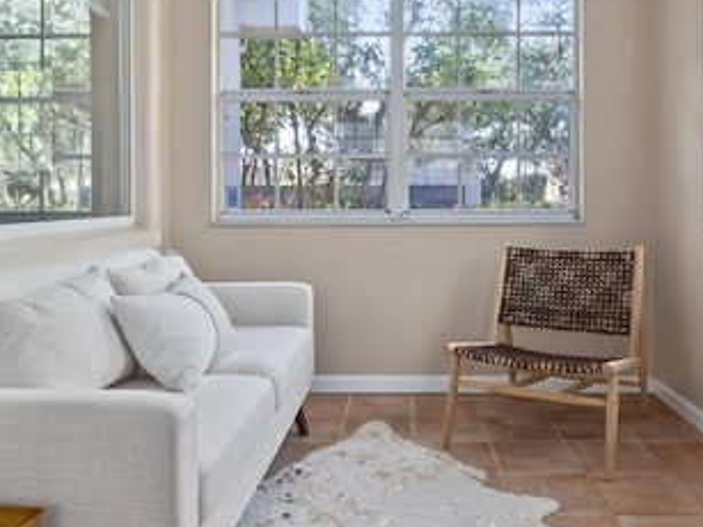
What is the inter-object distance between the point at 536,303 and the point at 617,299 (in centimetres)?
38

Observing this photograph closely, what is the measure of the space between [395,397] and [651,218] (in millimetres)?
1675

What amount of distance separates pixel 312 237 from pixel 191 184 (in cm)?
72

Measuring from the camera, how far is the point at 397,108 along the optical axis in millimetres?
3387

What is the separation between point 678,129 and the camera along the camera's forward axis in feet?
9.73

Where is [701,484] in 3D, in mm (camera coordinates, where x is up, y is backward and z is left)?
(-812, -2363, -1314)

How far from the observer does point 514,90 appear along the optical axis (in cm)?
334

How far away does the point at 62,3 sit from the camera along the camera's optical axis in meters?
2.58

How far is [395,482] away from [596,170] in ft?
6.34

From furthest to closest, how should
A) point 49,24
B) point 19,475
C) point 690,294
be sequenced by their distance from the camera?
point 690,294 > point 49,24 > point 19,475

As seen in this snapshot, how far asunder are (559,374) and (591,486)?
45 cm

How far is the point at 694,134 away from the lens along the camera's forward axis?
281cm

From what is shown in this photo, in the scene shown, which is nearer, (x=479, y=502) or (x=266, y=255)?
(x=479, y=502)

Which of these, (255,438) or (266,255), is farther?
(266,255)

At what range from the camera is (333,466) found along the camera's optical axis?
8.47ft

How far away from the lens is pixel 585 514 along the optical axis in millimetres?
2187

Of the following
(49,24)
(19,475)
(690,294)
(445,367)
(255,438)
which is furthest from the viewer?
(445,367)

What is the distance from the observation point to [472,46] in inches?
131

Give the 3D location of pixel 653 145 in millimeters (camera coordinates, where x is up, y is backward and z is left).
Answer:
(636, -3233, -1630)

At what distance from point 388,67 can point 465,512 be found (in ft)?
7.36

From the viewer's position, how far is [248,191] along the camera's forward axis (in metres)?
3.56

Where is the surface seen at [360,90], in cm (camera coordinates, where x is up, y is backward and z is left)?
(96, -341, -6)
